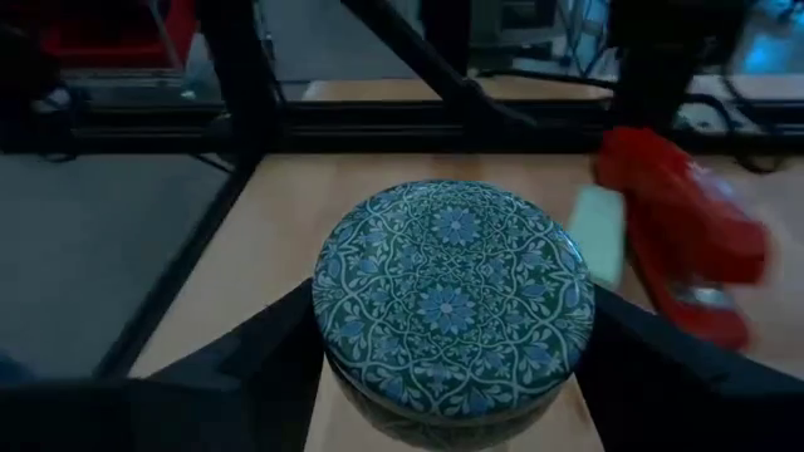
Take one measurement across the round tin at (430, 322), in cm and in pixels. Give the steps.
Actual span ≈ 5.7 cm
Edges: (336, 373), (575, 245)
Apparent span = √((575 - 336)² + (373 - 245)²) = 271 px
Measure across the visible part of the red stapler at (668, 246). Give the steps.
Actual span ≈ 6.7 cm
Edges: (638, 278), (722, 190)
Apparent span = √((722 - 638)² + (278 - 190)²) = 122 px
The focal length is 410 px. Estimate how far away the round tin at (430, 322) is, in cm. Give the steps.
Distance = focal length · actual span / apparent span = 410 · 5.7 / 271 = 8.6 cm
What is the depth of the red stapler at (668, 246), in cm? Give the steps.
Distance = focal length · actual span / apparent span = 410 · 6.7 / 122 = 22.5 cm
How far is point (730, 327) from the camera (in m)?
0.211
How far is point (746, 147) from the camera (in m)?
0.349
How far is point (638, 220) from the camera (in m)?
0.265
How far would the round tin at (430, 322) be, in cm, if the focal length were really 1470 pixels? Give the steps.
Distance = focal length · actual span / apparent span = 1470 · 5.7 / 271 = 30.9 cm
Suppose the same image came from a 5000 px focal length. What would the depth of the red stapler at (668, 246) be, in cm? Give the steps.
Distance = focal length · actual span / apparent span = 5000 · 6.7 / 122 = 274.6 cm
